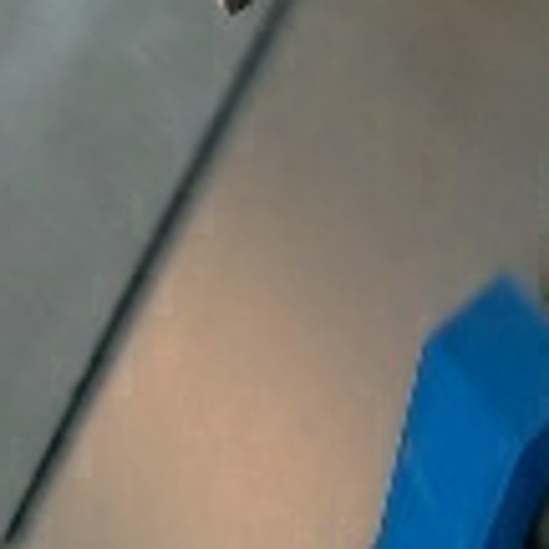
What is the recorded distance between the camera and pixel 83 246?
0.36 meters

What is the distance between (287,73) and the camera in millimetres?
332

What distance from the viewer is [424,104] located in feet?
0.97

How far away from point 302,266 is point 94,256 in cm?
9.8

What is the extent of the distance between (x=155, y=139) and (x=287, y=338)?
0.09 meters

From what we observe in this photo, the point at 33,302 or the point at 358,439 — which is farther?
the point at 33,302

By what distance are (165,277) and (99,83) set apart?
68 mm

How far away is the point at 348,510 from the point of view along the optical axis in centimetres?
29.6

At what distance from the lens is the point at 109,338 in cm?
37.6

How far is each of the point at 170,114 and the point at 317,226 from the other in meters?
0.08

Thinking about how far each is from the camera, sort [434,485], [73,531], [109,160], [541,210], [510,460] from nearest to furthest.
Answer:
[510,460] < [434,485] < [541,210] < [109,160] < [73,531]

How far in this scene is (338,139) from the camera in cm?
31.4

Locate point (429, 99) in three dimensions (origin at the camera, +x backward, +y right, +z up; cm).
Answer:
(-29.3, 5.8, 4.9)

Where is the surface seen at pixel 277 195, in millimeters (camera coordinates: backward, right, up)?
(-329, 2, 24)

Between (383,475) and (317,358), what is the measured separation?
0.144 ft

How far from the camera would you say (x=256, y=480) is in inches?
12.63

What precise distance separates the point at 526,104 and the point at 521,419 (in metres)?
0.12

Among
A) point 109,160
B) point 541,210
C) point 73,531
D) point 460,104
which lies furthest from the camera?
point 73,531

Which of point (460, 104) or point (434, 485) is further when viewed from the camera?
point (460, 104)

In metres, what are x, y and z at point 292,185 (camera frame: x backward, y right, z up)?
(-0.325, 0.008, 0.027)

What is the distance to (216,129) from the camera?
0.35 metres

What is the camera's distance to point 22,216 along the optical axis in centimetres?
35.3

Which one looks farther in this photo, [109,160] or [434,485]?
[109,160]
